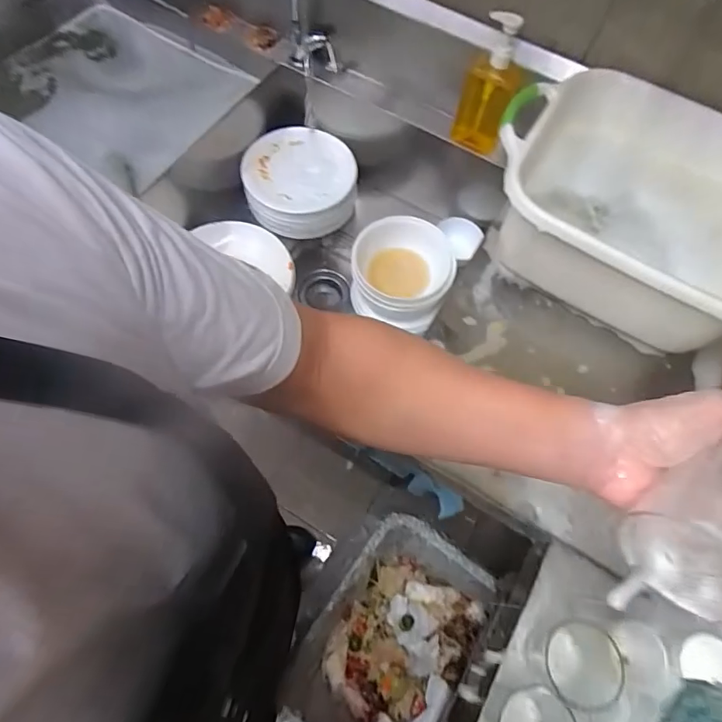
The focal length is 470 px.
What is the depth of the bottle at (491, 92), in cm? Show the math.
Endpoints: (516, 13), (467, 149)
Physical span ~ 24.9 cm
Span in the image = sqrt((516 - 467)**2 + (149 - 13)**2) = 145 px
Distance from the camera = focal length * physical span / span in the image = 470 * 24.9 / 145 = 80.7 cm
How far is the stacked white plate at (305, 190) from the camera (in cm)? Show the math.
Endpoints: (240, 178), (358, 178)
Physical span ~ 25.3 cm
Span in the image = 358 - 240 = 118 px
Distance from the camera = focal length * physical span / span in the image = 470 * 25.3 / 118 = 100.8 cm
